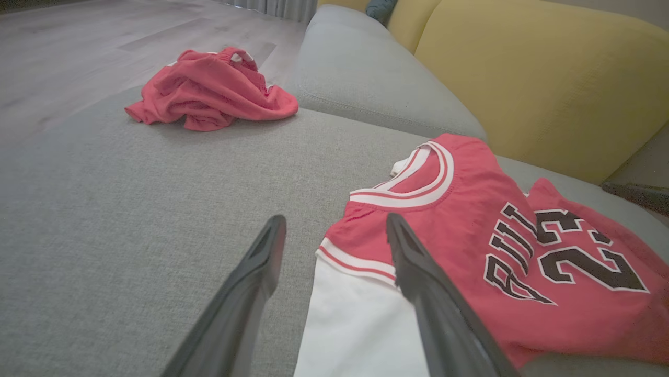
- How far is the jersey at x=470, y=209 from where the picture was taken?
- Looks like 23.8 cm.
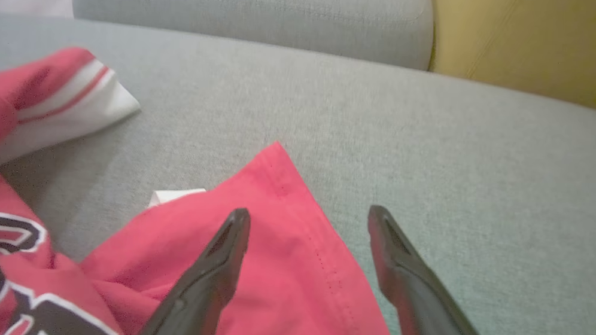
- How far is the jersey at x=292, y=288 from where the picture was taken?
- Looks like 13.4 cm.
